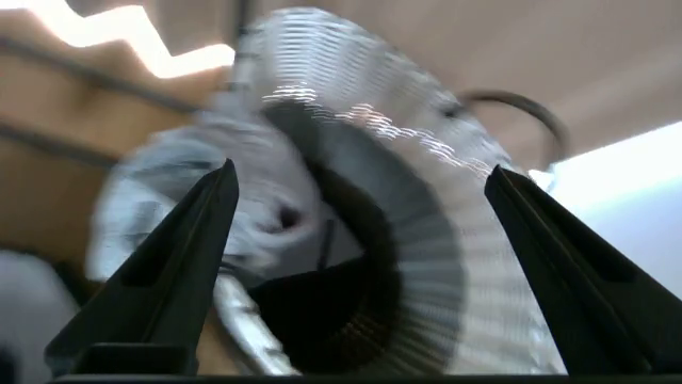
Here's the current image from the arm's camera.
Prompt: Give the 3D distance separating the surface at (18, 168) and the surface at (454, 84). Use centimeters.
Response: 72.0 centimeters

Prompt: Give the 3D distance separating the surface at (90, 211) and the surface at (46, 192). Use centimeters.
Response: 7.9 centimeters

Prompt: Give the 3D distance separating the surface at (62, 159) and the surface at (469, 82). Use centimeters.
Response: 68.7 centimeters

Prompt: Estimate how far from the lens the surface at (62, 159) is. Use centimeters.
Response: 60.9 centimeters

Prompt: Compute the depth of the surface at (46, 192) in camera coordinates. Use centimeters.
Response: 59.4 centimeters

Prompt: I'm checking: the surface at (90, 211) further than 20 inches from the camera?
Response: Yes

